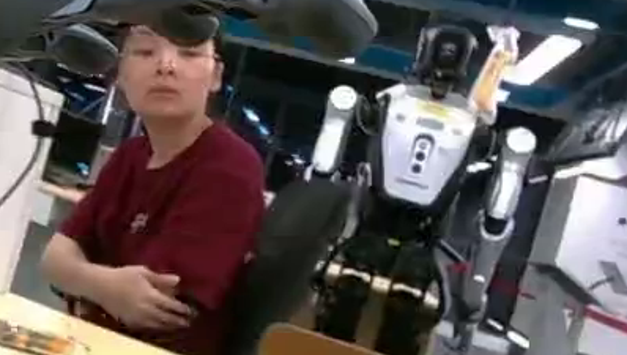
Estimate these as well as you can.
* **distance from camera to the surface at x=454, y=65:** 2.14 m
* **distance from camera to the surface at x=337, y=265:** 2.31 m
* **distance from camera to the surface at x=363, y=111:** 2.19 m
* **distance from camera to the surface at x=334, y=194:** 1.08 m
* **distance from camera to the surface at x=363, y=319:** 2.30 m
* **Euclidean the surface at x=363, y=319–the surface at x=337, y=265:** 0.20 m
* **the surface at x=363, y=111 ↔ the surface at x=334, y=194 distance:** 1.13 m
